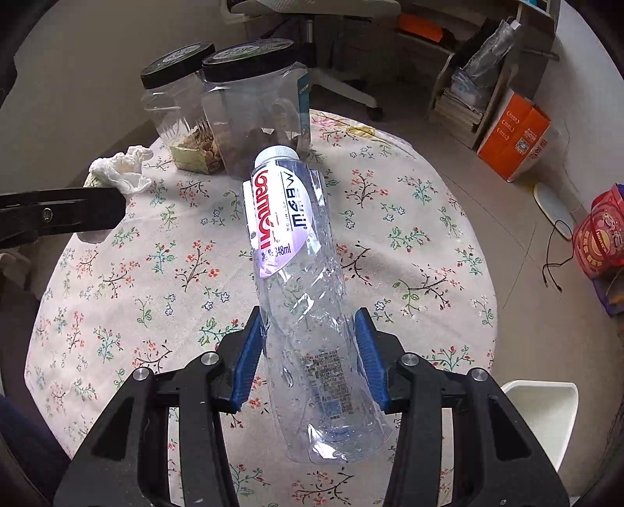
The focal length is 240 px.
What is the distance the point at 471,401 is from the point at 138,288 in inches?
11.75

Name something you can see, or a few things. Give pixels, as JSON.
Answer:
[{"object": "crushed clear water bottle", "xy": [296, 273]}, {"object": "white bin", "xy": [542, 413]}, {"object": "wad", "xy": [121, 170]}]

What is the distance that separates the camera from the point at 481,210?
60.6 cm

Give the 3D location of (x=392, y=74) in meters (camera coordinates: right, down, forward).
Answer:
(0.441, -0.985, 0.983)

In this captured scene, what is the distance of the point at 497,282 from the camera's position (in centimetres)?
49.5

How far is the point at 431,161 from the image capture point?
0.704 metres

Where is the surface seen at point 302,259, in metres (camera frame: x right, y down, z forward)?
(-0.004, 0.002, 0.102)

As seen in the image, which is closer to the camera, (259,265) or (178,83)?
(259,265)

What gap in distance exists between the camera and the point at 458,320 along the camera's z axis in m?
0.197

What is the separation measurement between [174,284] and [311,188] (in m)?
0.189

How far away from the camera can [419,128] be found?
31.43 inches

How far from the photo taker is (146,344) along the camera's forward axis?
193mm

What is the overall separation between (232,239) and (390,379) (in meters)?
0.217

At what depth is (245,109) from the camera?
0.663ft

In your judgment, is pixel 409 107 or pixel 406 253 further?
pixel 409 107

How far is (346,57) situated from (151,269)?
1245mm

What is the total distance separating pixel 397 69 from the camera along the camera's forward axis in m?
0.966

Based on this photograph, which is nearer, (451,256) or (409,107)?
(451,256)
